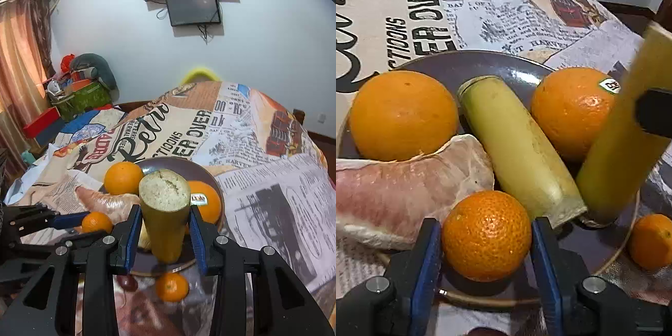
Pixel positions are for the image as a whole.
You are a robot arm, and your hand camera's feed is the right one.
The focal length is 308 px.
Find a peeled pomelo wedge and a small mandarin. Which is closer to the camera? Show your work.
Peeled pomelo wedge: at (397, 192), depth ~ 12.9 cm
Small mandarin: at (487, 234), depth ~ 10.6 cm
Compare the depths: 10.6 < 12.9
Closer to the camera: small mandarin
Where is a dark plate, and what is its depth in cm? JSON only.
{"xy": [487, 67], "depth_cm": 24.1}
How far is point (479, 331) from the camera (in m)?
0.121
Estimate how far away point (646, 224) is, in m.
0.158
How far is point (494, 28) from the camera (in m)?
0.339
